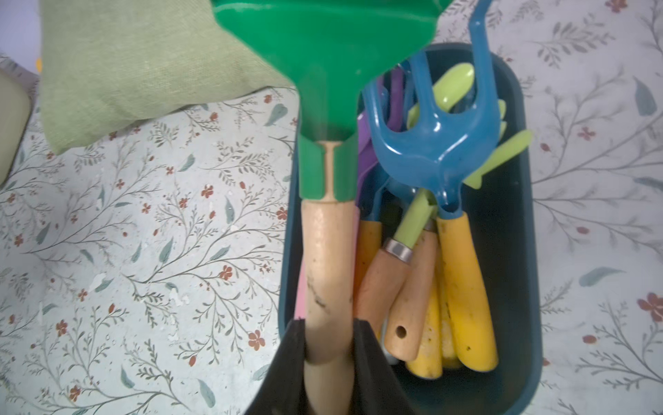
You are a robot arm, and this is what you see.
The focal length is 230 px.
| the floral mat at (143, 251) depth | 293 mm |
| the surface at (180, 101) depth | 248 mm |
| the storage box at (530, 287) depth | 137 mm |
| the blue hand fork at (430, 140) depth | 134 mm |
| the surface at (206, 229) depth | 277 mm |
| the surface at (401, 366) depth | 178 mm |
